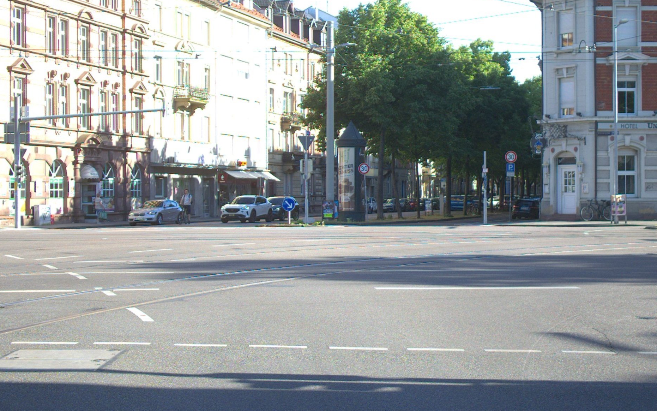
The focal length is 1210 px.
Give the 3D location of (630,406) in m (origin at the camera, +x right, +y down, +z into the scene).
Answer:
(2.10, 1.39, 8.39)

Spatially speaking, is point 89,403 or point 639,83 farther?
point 639,83

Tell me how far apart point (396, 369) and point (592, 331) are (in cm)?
341

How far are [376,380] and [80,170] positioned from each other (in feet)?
196

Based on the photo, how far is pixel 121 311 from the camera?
13.7m

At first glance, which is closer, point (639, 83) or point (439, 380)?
point (439, 380)

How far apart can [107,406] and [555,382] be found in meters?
3.47

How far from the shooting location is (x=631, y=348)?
37.0 feet

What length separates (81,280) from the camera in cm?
1795

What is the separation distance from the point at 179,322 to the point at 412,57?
5859cm

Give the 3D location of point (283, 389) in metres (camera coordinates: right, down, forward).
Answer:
(-0.33, 1.33, 8.80)

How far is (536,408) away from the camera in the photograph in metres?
8.33

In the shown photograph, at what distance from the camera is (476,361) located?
10.4 meters

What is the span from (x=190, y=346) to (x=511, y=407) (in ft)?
11.7

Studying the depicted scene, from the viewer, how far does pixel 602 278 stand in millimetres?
18950

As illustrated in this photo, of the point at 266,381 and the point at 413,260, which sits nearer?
the point at 266,381

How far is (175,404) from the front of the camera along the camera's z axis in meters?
8.19

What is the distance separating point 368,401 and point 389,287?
348 inches

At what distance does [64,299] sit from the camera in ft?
49.5

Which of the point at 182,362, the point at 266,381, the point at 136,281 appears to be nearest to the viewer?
the point at 266,381

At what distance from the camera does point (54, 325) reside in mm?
12368

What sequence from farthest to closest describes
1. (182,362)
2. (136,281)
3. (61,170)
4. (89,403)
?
(61,170)
(136,281)
(182,362)
(89,403)

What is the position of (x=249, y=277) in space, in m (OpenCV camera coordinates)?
(-1.22, 1.10, 18.73)
